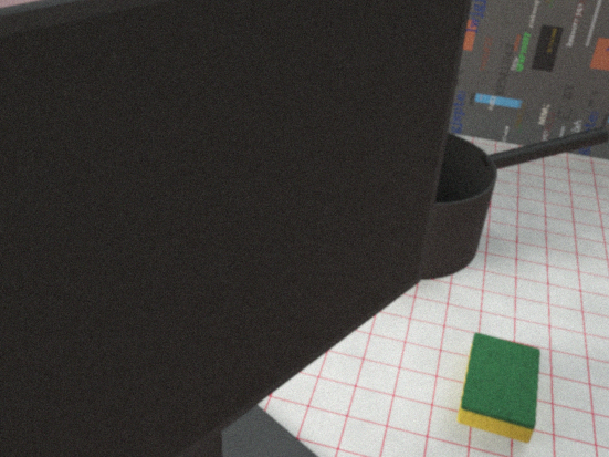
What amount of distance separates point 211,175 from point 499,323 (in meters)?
0.51

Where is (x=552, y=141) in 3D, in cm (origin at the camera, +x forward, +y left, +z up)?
(88.3, -32.8, 11.6)

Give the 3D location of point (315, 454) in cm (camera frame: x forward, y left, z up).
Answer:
(62.2, -1.0, -20.5)

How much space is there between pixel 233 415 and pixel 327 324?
108mm

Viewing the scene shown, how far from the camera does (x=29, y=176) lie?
30.4cm

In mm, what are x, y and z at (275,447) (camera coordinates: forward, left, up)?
(624, 26, -199)

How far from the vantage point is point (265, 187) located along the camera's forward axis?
0.43 meters

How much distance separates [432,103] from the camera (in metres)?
0.54

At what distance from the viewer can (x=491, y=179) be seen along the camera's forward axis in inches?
33.81

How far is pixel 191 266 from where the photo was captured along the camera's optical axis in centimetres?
41.3

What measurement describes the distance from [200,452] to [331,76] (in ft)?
1.01

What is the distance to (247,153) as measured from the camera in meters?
0.40

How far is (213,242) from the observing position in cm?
41.9

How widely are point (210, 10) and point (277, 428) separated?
0.43m

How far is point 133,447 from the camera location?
45.2 cm

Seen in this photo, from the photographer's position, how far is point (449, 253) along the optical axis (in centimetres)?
82.6
